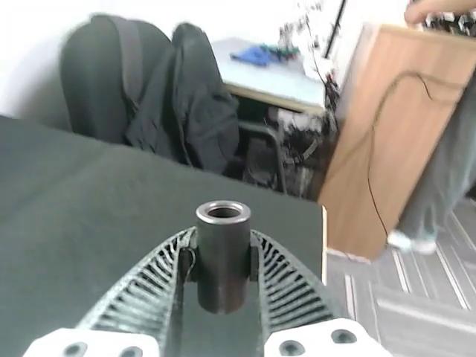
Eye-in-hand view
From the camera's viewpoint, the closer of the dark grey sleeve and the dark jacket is the dark grey sleeve.
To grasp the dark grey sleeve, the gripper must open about 1.9 cm.
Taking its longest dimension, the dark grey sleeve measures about 4.1 cm.
